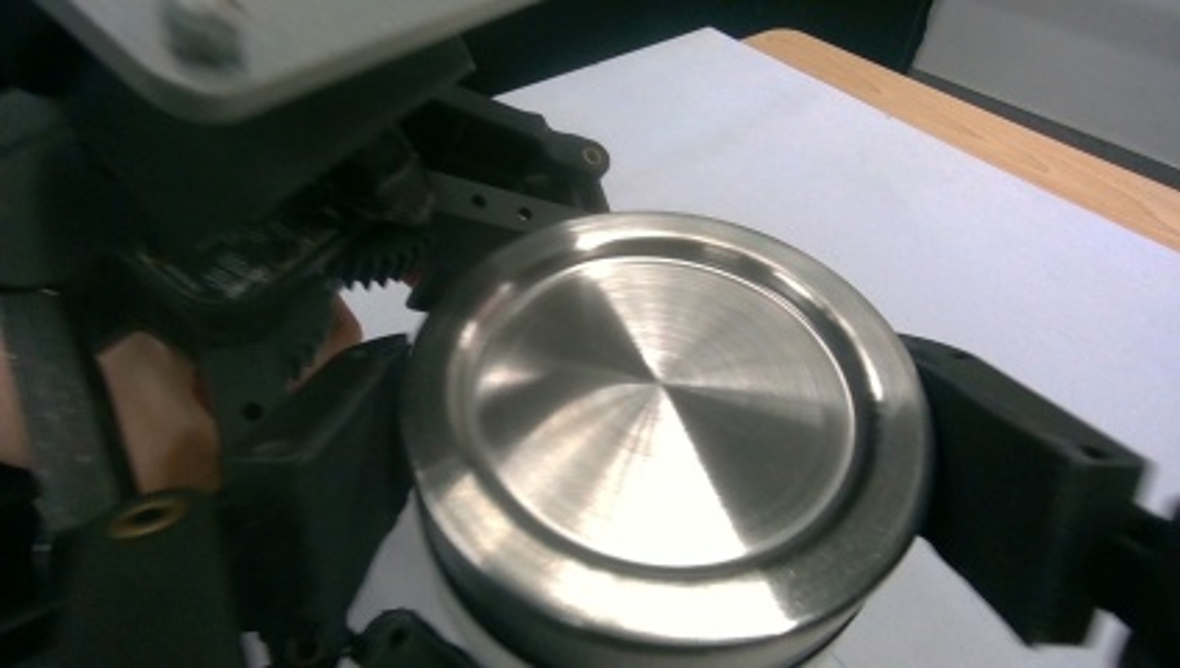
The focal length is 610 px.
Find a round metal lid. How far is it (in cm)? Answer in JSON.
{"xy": [666, 404], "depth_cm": 7.5}
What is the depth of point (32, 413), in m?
0.072
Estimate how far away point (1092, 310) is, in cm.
29.6
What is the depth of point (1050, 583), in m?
0.063
